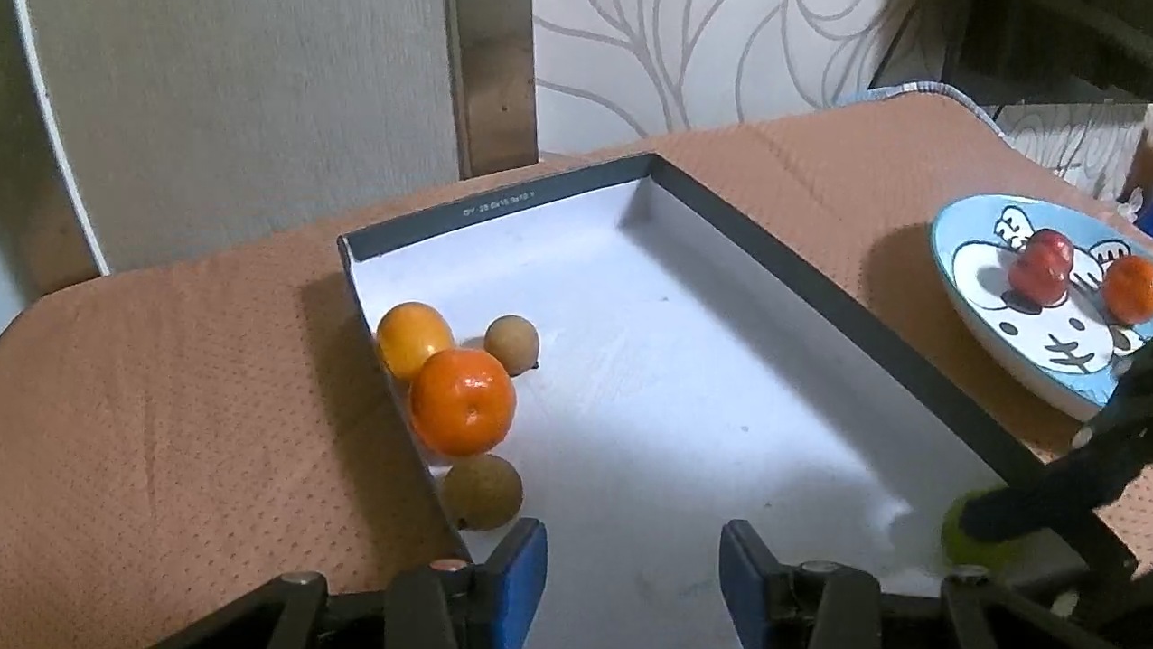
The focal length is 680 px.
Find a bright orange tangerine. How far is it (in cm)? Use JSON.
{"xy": [462, 402], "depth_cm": 22.7}
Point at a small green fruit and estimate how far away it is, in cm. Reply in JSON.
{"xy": [970, 541], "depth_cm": 19.9}
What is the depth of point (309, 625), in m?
0.081
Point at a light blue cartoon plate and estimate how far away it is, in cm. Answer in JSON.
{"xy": [974, 244], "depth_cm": 35.6}
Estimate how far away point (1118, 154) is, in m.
1.098
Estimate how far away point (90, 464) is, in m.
0.230
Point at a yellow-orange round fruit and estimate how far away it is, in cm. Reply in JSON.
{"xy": [414, 340], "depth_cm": 25.5}
